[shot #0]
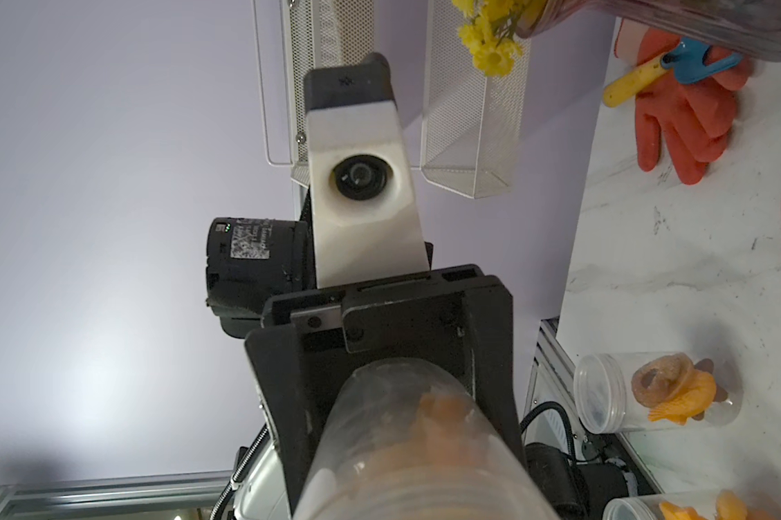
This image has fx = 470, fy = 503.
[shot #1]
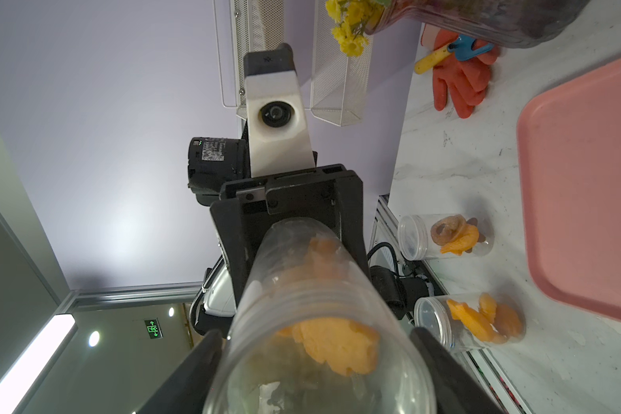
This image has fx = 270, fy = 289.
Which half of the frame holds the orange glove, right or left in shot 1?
right
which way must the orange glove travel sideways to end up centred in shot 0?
left
